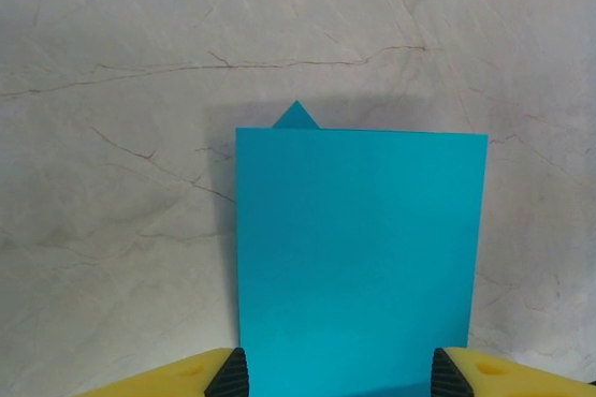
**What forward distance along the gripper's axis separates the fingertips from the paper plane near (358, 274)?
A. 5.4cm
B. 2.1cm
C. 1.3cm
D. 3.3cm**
A

